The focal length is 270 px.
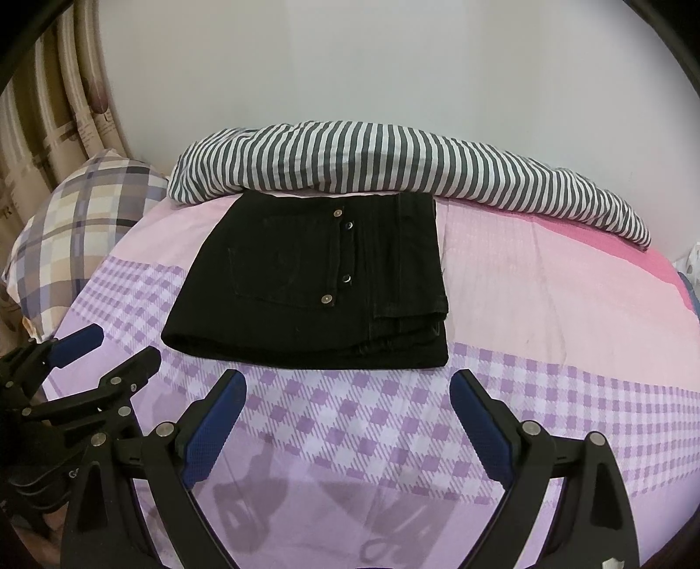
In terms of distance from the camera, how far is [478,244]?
0.319 meters

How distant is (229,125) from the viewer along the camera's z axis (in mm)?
508

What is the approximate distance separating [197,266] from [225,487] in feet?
0.737

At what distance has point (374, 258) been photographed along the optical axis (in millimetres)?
249

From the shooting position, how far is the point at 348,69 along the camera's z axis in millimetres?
376

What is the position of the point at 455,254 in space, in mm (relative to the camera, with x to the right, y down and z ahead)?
(129, -50, 309)

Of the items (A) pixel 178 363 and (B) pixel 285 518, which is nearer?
(B) pixel 285 518

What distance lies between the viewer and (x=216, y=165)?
0.375 meters

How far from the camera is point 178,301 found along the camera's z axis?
0.240 m

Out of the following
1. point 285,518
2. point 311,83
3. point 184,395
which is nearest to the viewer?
point 285,518

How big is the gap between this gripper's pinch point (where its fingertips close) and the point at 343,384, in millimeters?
98

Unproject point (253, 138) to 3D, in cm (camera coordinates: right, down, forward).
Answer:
(-16.2, -26.5, 37.6)

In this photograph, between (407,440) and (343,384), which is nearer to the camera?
(407,440)

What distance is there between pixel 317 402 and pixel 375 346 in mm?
67

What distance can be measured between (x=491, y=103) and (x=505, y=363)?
17.87 inches

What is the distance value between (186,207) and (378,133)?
14.97 inches

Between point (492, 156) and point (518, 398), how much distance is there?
0.351 metres

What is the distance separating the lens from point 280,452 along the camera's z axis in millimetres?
183

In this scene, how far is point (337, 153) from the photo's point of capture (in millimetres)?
346

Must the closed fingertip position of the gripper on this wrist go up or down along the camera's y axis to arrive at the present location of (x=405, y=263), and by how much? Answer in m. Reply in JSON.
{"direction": "up", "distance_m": 0.065}

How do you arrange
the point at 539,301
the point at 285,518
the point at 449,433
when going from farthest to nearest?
the point at 539,301 > the point at 449,433 > the point at 285,518

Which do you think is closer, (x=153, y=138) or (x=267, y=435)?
(x=267, y=435)

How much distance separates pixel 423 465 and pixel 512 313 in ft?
0.586

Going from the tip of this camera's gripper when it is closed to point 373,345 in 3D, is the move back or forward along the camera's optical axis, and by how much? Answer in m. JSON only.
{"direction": "forward", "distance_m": 0.078}

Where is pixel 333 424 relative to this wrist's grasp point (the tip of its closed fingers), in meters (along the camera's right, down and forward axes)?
(-0.014, 0.065, 0.068)

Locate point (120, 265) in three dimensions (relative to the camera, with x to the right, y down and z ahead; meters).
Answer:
(-0.403, -0.054, 0.345)

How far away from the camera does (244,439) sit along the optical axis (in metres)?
0.189
